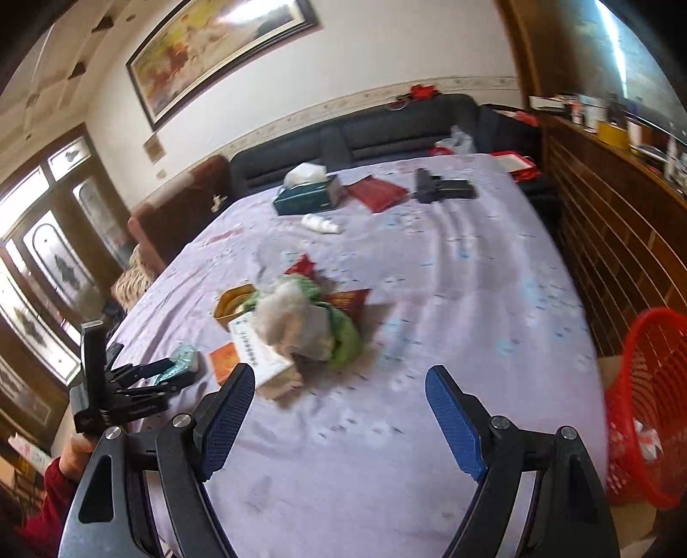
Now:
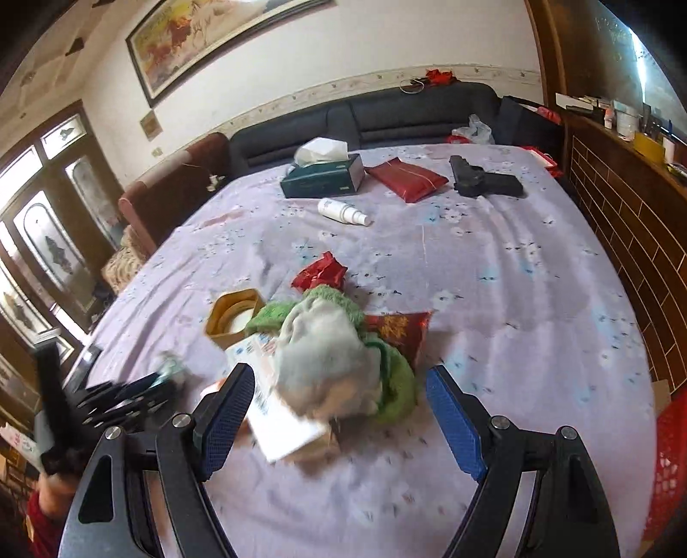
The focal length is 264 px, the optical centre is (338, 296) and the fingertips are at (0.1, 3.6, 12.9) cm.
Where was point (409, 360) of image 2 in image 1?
[354, 321]
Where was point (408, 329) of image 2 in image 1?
[354, 299]
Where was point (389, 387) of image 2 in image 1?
[337, 338]
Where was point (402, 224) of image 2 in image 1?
[366, 230]
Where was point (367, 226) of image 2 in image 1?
[339, 234]
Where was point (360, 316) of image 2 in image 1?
[317, 291]
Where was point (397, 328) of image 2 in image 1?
[345, 299]
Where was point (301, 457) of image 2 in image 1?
[276, 394]
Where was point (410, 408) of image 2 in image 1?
[355, 355]
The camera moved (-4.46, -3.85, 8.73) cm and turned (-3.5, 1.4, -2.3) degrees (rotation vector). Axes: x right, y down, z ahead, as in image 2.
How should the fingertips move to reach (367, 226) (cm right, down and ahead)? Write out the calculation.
Match in image 1: (339, 234)
Lens distortion: small
Without the rotation = (339, 234) rotated by (3.5, -1.4, 2.3) degrees = (335, 217)
Parallax in x = 335 - 367 = -32 px
Pixels from centre = 335 - 338 = -3 px
Depth = (focal length · move right - pixels from centre · move ahead) / parallax = (264 · (-4.46) - (-3) · 8.73) / (-32) = (-1177.44 - (-26.19)) / (-32) = -1151.25 / (-32) = 36.0 cm
Right of the camera ≈ 4.1 cm
Down from the camera ≈ -9.7 cm
From the fingertips = (right, down, depth) - fingertips = (4.1, -9.7, 36.0) - (0.1, 3.6, 12.9) = (4.0, -13.3, 23.1) cm
Would the fingertips close on that exact spot? no
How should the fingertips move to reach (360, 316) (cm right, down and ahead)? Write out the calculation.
Match in image 1: (317, 291)
Lens distortion: small
Without the rotation = (317, 291) rotated by (3.5, -1.4, 2.3) degrees = (311, 274)
Parallax in x = 311 - 360 = -49 px
Pixels from centre = 311 - 338 = -27 px
Depth = (focal length · move right - pixels from centre · move ahead) / parallax = (264 · (-4.46) - (-27) · 8.73) / (-49) = (-1177.44 - (-235.71)) / (-49) = -941.73 / (-49) = 19.2 cm
Right of the camera = (x - centre x) · depth / focal length = (360 - 338) · 19.2 / 264 = 1.6 cm
Down from the camera = (y - centre y) · depth / focal length = (316 - 296) · 19.2 / 264 = 1.5 cm
From the fingertips = (right, down, depth) - fingertips = (1.6, 1.5, 19.2) - (0.1, 3.6, 12.9) = (1.5, -2.1, 6.3) cm
Would the fingertips close on that exact spot? no
